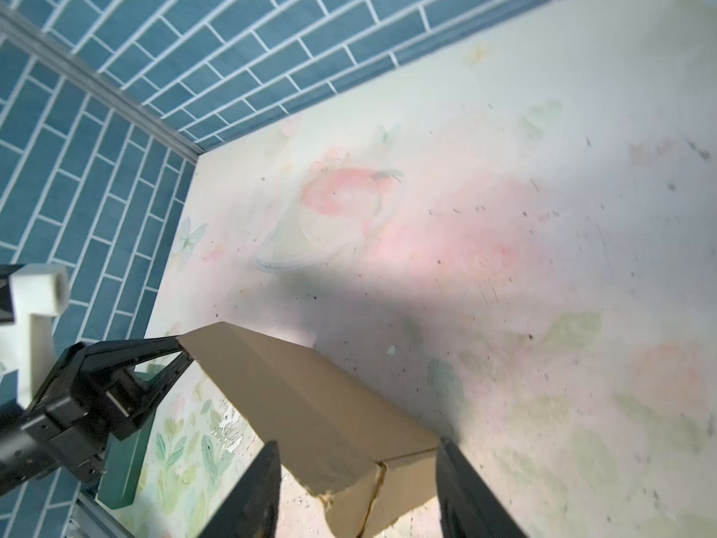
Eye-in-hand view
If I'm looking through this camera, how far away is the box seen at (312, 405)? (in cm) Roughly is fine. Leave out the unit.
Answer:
20
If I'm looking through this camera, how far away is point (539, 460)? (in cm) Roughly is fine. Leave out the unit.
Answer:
24
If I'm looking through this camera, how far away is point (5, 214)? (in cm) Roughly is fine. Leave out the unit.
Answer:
52
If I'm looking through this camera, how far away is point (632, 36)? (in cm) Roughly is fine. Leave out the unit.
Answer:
32
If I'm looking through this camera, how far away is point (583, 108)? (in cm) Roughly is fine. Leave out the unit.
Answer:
32
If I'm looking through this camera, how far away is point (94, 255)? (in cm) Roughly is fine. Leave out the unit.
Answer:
61
